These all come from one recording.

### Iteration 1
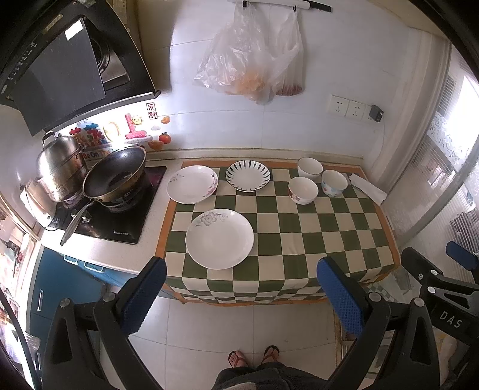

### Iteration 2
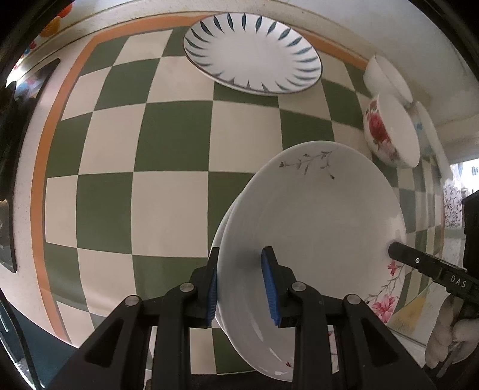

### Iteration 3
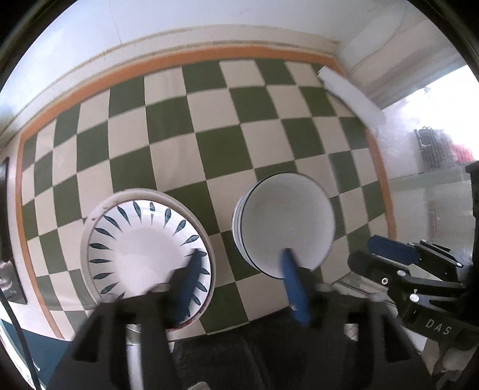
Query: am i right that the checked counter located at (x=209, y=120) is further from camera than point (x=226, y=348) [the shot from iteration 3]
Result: yes
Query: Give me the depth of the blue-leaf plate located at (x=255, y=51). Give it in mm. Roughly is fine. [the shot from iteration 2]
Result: 204 mm
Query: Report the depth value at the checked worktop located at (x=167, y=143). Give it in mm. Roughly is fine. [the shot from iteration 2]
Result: 177 mm
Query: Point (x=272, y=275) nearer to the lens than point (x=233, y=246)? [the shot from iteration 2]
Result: yes
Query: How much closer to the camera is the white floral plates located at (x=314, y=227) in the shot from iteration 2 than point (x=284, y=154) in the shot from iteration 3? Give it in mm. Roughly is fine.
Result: 133 mm
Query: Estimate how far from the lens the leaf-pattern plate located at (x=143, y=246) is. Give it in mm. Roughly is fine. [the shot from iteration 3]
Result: 225 mm
